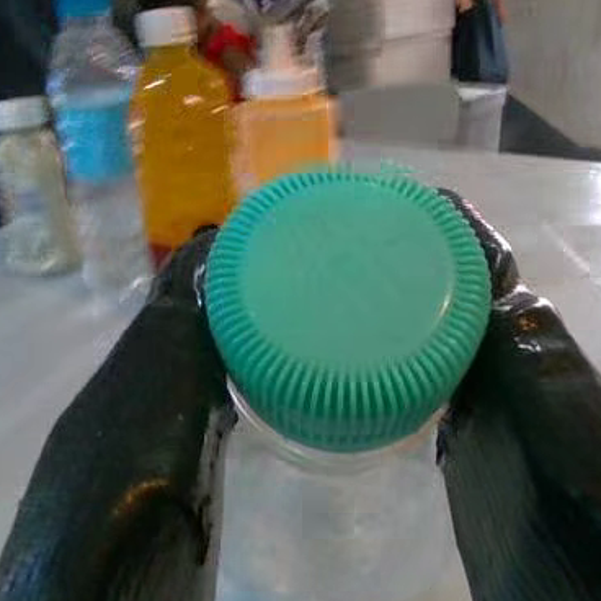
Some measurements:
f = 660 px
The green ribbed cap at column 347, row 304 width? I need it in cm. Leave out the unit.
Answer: 3.1
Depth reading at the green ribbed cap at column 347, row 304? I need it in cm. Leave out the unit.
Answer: 7.1
